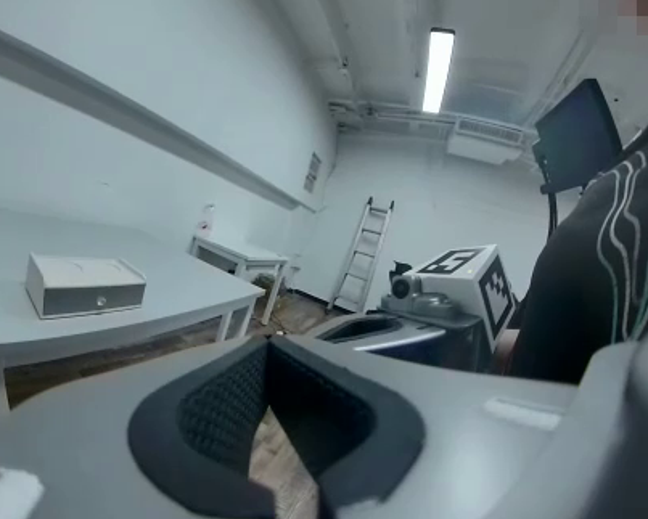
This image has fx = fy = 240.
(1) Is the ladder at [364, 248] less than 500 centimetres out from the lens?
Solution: Yes.
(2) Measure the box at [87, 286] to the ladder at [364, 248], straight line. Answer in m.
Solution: Around 3.715 metres.
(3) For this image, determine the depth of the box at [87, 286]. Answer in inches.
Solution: Around 13.3 inches.
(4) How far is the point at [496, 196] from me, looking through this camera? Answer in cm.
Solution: Around 348.3 centimetres.
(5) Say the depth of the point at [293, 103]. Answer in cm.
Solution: Around 235.5 centimetres.
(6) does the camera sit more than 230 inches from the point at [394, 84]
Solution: No.
